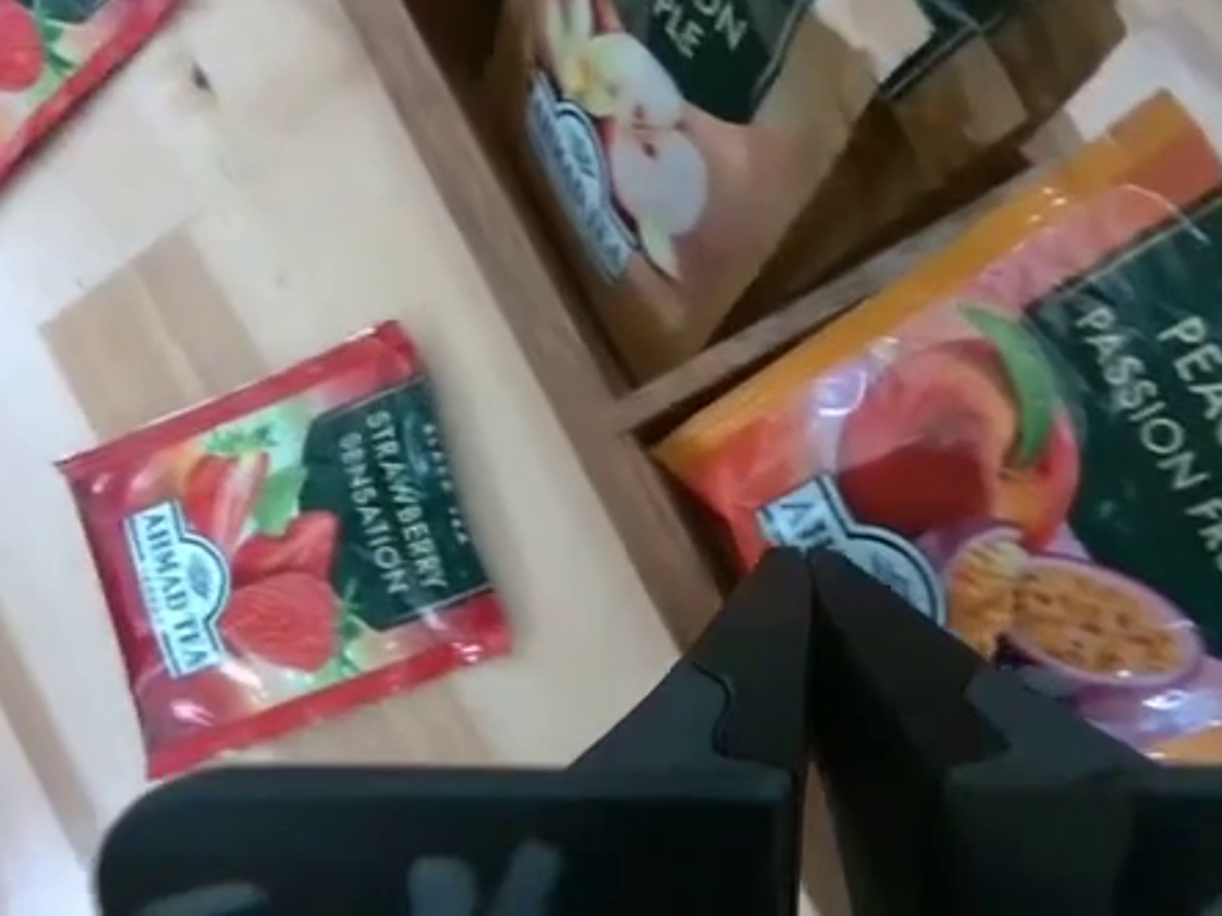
**Question:** How much jaw opening does the red paper tea packet located at x=293, y=580 require?
**Answer:** approximately 7.0 cm

**Question:** How far is the red paper tea packet located at x=293, y=580 from me, looking through this camera?
**Answer:** approximately 16.3 cm

